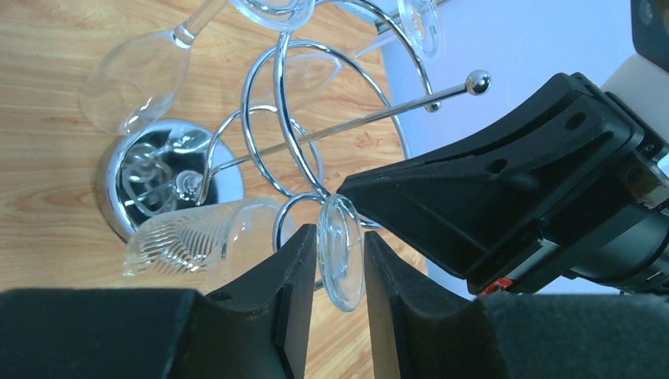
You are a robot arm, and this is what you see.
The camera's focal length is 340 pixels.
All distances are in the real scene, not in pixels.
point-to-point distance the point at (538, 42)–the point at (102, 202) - 77.0 centimeters.
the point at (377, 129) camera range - 71.2 centimeters.
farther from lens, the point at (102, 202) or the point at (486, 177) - The point at (102, 202).
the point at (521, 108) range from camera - 16.0 centimeters.
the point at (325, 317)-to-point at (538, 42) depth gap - 17.1 centimeters.
